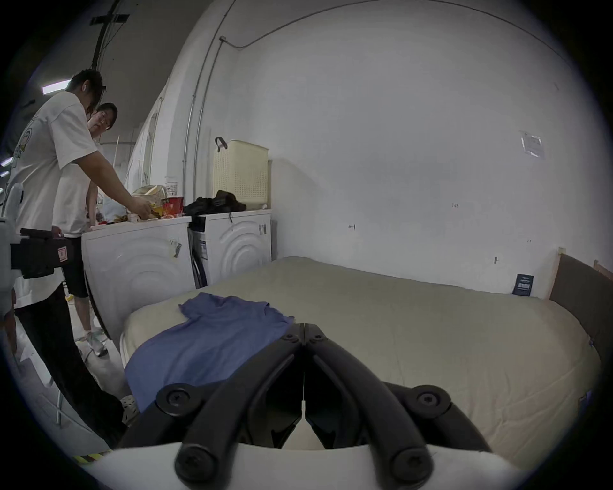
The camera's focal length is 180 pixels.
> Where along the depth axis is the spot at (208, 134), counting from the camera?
~1.495 m
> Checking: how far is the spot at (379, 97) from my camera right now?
~0.870 m
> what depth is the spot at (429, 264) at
~0.924 m
